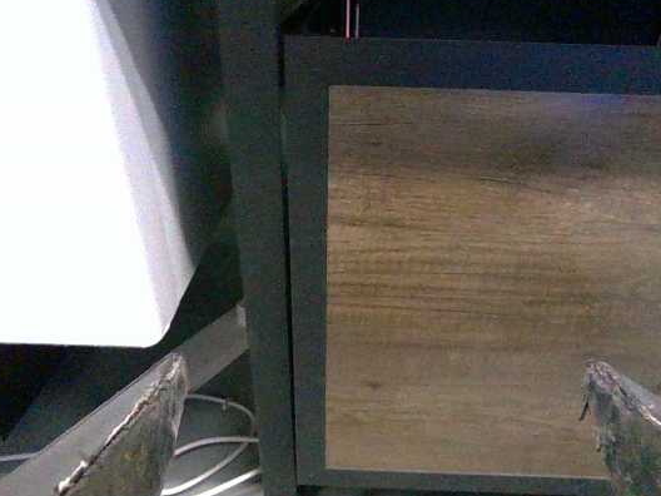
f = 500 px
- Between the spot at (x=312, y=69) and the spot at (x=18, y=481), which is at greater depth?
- the spot at (x=312, y=69)
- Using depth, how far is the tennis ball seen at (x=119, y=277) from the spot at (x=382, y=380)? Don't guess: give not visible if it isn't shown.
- not visible
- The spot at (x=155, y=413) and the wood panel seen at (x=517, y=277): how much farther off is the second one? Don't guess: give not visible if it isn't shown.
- 28.8 cm
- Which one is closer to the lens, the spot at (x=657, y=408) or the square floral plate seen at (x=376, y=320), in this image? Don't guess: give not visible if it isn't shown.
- not visible
